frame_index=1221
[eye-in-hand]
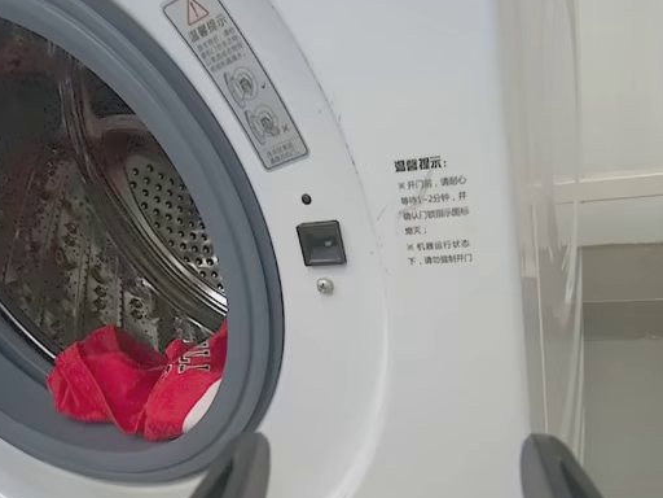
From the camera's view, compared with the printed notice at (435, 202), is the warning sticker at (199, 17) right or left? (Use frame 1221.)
left

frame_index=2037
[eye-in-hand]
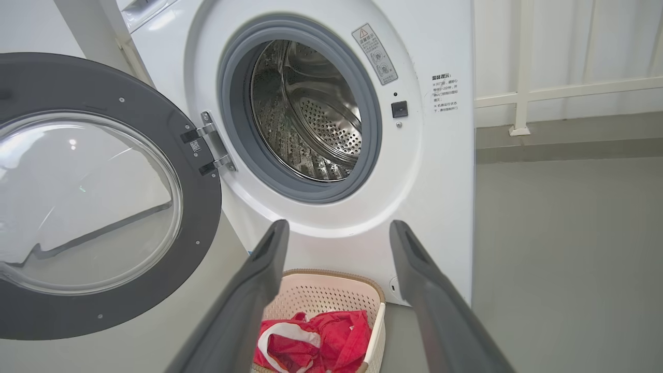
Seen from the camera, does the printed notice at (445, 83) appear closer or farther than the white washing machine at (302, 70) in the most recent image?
closer

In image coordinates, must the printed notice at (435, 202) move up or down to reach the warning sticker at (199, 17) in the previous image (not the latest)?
up

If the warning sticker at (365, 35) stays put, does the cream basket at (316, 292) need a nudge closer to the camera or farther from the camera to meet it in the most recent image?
closer

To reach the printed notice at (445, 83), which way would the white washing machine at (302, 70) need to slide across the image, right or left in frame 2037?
right

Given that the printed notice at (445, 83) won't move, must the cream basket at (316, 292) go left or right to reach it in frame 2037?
right

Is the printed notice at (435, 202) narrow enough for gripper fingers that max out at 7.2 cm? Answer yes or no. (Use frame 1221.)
yes

